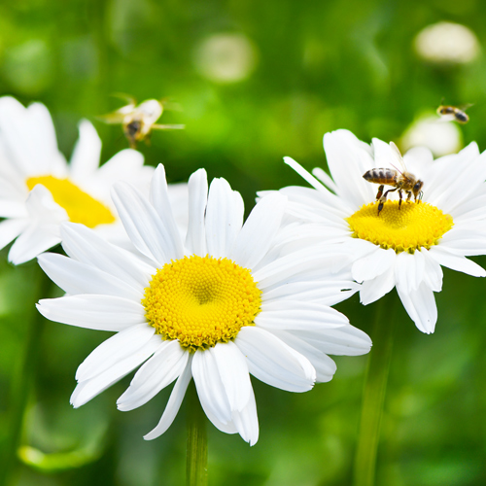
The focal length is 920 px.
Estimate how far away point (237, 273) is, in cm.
17.0
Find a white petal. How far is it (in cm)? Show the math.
Pixel: (93, 311)
Endpoints: (37, 308), (144, 315)
Apparent size = √((144 − 37)² + (315 − 308)²) = 107 px
Physical size ≈ 1.8 cm
Distance from the camera = focal length × physical size / apparent size = 920 × 1.8 / 107 = 15.5 cm
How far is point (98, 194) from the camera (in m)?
0.24
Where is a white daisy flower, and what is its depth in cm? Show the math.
Pixel: (201, 302)
Endpoints: (41, 264), (367, 337)
Apparent size = √((367 − 41)² + (337 − 264)²) = 334 px
Physical size ≈ 5.8 cm
Distance from the camera = focal length × physical size / apparent size = 920 × 5.8 / 334 = 16.0 cm
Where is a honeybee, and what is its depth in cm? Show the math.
Pixel: (139, 119)
Endpoints: (98, 118), (185, 125)
Apparent size = √((185 − 98)² + (125 − 118)²) = 87 px
Physical size ≈ 2.1 cm
Distance from the camera = focal length × physical size / apparent size = 920 × 2.1 / 87 = 22.2 cm
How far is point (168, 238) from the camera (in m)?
0.17
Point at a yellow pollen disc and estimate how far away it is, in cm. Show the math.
Pixel: (201, 300)
Endpoints: (143, 304), (260, 296)
Apparent size = √((260 − 143)² + (304 − 296)²) = 117 px
Physical size ≈ 2.1 cm
Distance from the camera = focal length × physical size / apparent size = 920 × 2.1 / 117 = 16.5 cm
